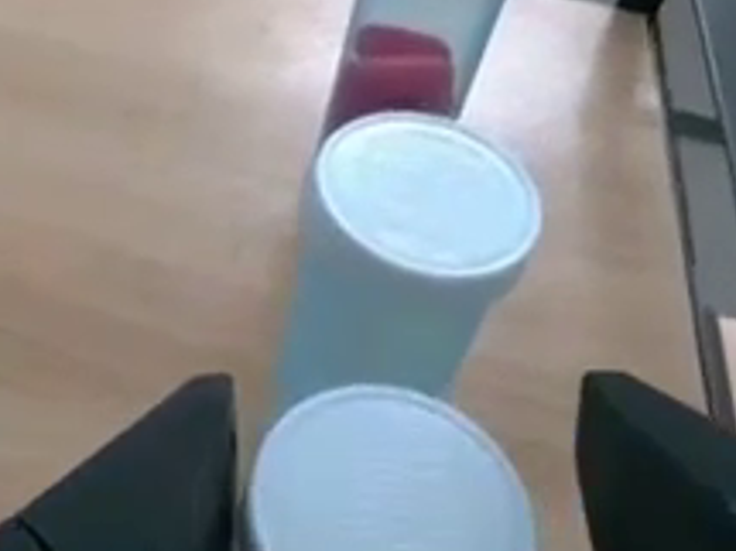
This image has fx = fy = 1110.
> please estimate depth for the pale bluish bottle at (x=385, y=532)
0.092 m
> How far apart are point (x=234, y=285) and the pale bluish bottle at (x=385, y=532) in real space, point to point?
0.104 m
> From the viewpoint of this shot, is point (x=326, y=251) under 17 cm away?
yes
